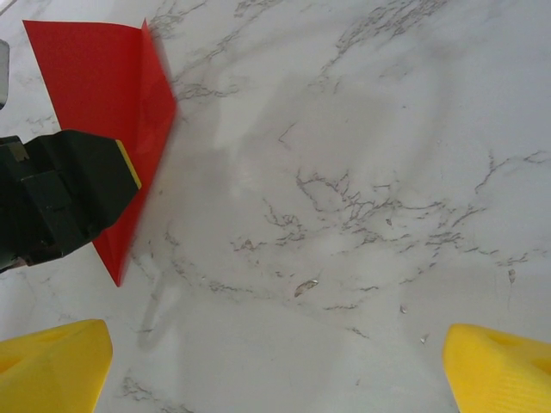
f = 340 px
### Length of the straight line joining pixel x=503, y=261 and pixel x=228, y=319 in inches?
Roughly 5.5 in.

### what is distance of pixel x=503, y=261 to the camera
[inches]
Roughly 5.5 in.

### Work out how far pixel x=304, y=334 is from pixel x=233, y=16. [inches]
Roughly 8.4 in.

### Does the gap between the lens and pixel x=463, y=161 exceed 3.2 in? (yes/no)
Yes.

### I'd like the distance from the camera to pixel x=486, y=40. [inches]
Roughly 6.2 in.

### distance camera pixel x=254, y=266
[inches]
Roughly 7.6 in.

